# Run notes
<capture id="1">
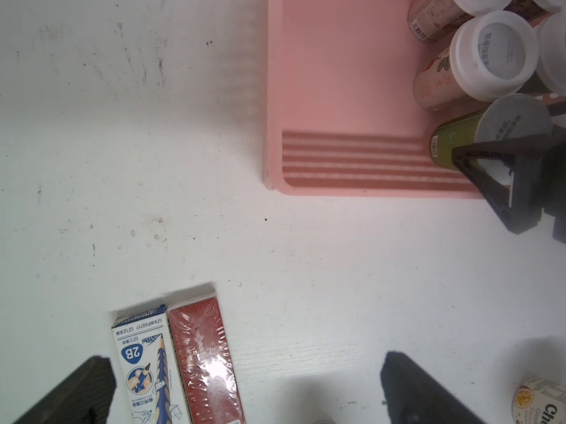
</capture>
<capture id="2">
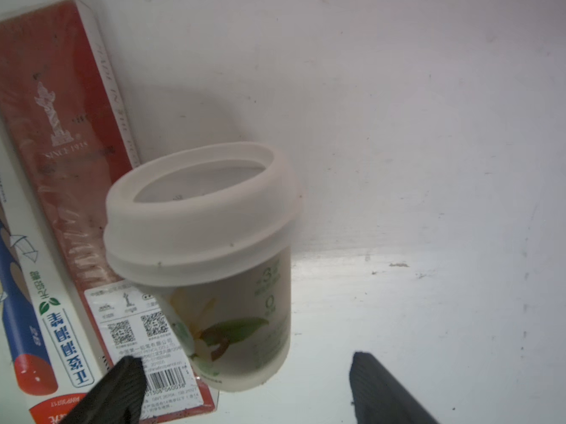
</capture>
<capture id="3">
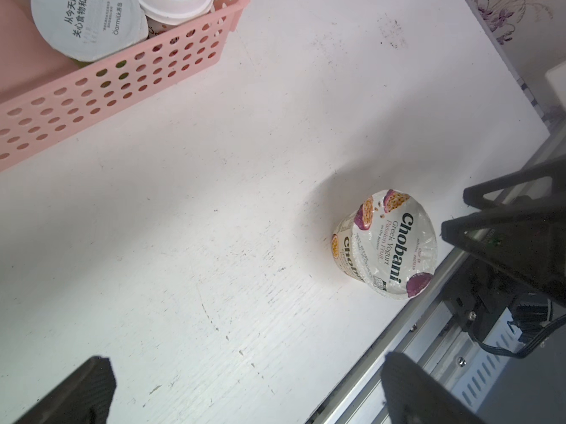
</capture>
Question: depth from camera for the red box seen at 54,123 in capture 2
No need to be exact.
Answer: ~109 mm.

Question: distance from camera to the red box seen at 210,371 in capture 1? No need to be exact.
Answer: ~261 mm.

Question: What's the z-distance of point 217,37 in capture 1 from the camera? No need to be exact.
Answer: ~278 mm.

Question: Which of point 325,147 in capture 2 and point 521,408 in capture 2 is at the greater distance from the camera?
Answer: Point 521,408 in capture 2.

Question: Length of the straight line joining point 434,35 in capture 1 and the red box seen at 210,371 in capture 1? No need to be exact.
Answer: ~396 mm.

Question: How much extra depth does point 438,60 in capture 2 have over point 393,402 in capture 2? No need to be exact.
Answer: ~60 mm.

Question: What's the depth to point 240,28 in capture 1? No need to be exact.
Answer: ~284 mm.

